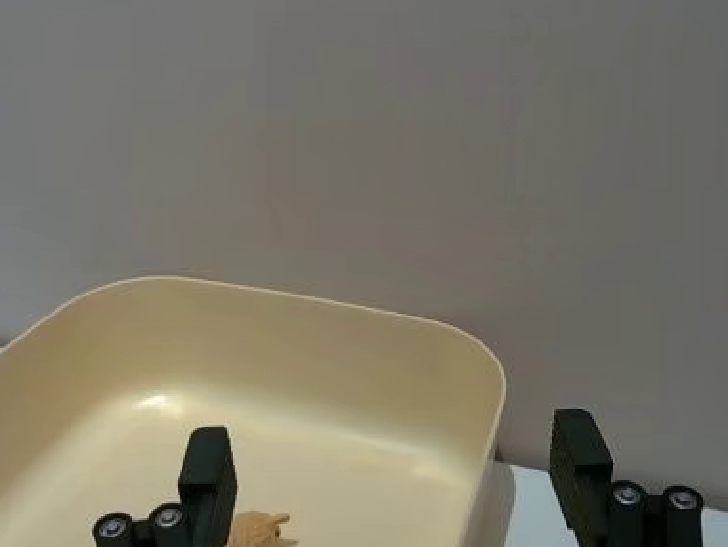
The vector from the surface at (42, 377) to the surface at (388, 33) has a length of 10.0 inches.
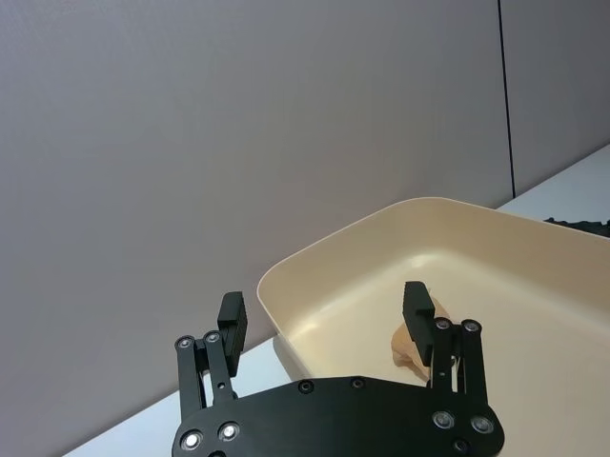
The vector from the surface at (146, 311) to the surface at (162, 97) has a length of 7.5 inches.
